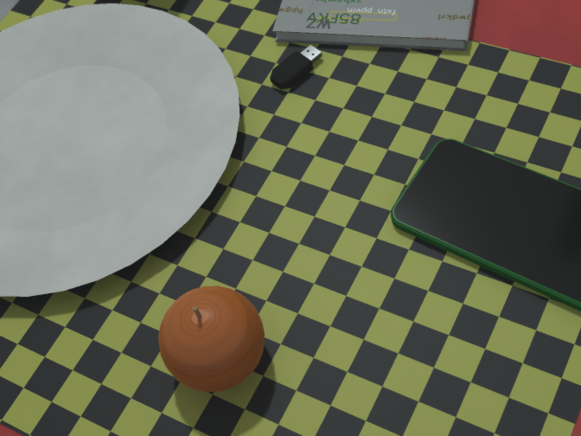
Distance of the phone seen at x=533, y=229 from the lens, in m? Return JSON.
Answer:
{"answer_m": 0.522}
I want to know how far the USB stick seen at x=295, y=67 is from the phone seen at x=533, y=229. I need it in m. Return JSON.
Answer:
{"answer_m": 0.210}
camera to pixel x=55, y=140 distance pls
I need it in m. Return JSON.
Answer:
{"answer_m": 0.633}
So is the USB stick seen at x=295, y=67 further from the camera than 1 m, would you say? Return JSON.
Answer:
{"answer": false}
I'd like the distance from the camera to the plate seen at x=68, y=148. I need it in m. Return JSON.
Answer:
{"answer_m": 0.627}
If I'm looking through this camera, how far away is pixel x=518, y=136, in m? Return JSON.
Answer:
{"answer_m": 0.572}
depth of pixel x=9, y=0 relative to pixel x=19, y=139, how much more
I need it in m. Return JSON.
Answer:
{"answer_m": 1.462}
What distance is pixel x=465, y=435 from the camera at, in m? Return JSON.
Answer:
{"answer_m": 0.470}
